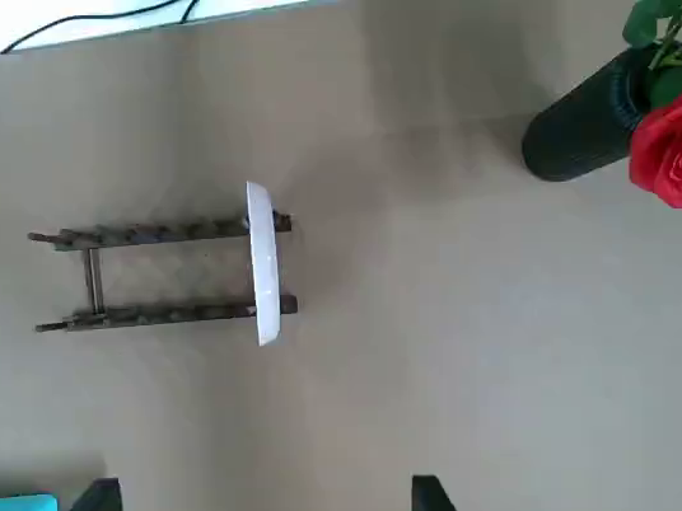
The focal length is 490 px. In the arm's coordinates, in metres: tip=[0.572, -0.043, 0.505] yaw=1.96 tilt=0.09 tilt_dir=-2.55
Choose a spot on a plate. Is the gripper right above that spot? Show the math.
Plate: pixel (264, 262)
Where the gripper would land: (300, 339)
Error right in the picture: about -0.031 m
Error up in the picture: about 0.091 m
Picture right, in the arm's axes = (cos(yaw), sin(yaw)) = (cos(1.96), sin(1.96)) = (-0.379, 0.925)
Picture up, in the arm's axes = (-sin(yaw), cos(yaw)) = (-0.925, -0.379)
Move = error right * picture right + error up * picture up = -0.031 * (-0.379, 0.925) + 0.091 * (-0.925, -0.379) = (-0.072, -0.063) m
New position = tip + move = (0.572, -0.043) + (-0.072, -0.063) = (0.500, -0.106) m
Distance to move = sqrt((-0.072)^2 + (-0.063)^2) = 0.096 m
Lined up (within 0.02 m)? 0.096 >= 0.02, so no
